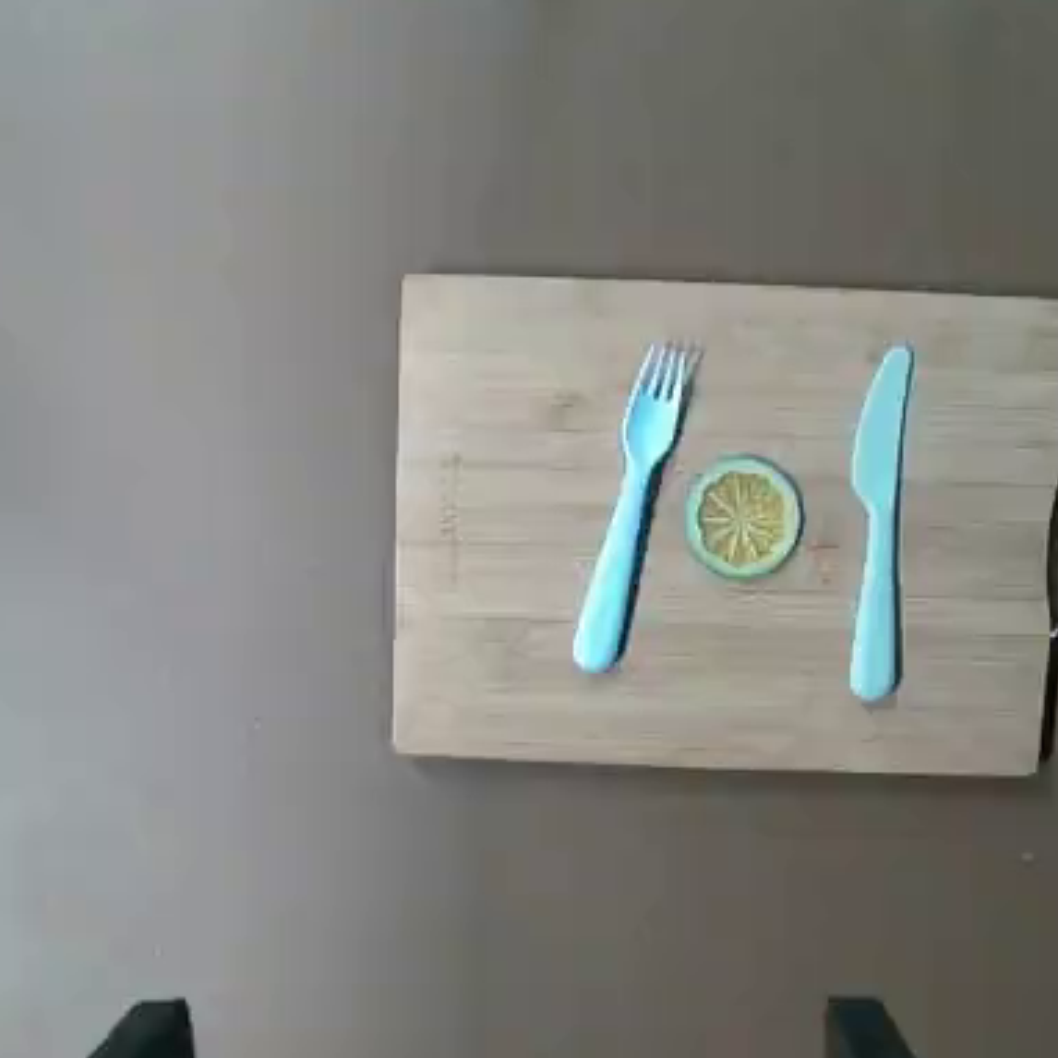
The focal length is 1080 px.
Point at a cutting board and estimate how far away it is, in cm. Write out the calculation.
Position in the image: (522, 366)
Opposite edges: (396, 514), (1049, 538)
Size in the image = √((1049 − 396)² + (538 − 514)²) = 653 px
Actual size ≈ 33.1 cm
Distance = focal length × actual size / size in the image = 1080 × 33.1 / 653 = 54.7 cm
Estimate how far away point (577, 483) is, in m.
0.539
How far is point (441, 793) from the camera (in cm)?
56.8
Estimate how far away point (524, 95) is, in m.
0.529
